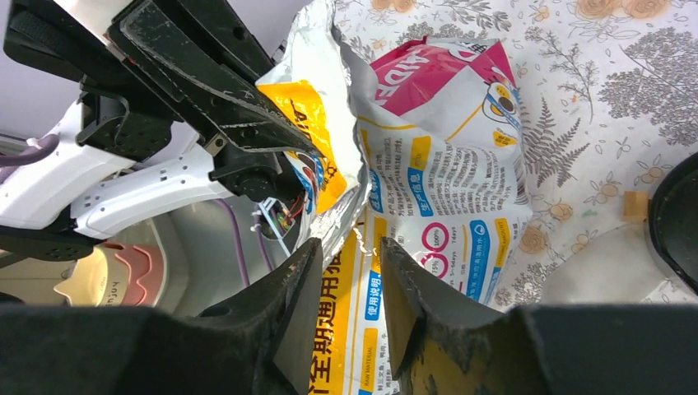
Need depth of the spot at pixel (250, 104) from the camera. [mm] 203 millimeters
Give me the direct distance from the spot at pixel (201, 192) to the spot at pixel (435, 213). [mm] 332 millimeters
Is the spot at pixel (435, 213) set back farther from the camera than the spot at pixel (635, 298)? no
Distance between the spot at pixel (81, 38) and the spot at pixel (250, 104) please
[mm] 137 millimeters
